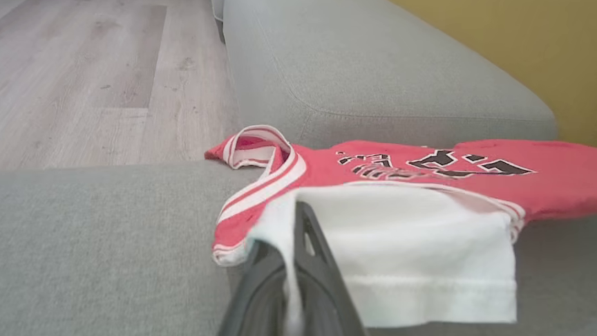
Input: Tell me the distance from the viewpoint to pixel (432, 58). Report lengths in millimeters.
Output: 689
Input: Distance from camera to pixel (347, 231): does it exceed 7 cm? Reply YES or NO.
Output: YES
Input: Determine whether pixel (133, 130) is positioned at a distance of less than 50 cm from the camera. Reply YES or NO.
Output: NO
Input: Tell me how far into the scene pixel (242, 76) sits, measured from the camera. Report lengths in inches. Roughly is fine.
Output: 33
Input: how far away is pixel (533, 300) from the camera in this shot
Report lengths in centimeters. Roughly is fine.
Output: 22
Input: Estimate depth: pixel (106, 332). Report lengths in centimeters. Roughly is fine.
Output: 17
